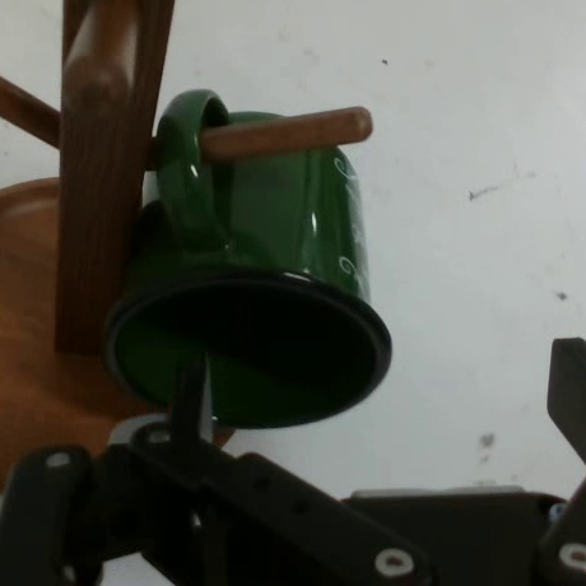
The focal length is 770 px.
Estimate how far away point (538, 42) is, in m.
0.508
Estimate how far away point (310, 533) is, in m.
0.103
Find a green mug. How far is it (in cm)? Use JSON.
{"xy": [246, 268], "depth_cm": 20.6}
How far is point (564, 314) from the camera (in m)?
0.398
